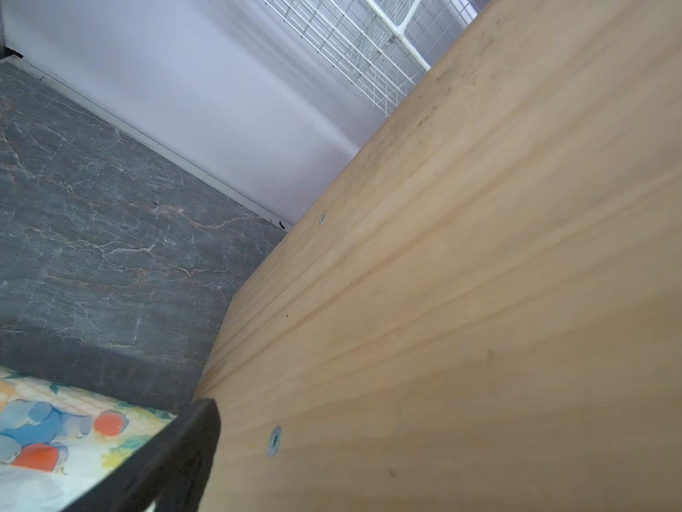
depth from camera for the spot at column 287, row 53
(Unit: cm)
32.1 cm
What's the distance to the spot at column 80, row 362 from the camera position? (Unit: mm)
254 mm
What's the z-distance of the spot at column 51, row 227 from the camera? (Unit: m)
0.287 m
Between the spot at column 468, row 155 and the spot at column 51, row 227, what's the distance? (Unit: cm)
37.1 cm
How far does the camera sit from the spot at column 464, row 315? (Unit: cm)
7.3 cm
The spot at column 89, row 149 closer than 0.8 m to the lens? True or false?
true
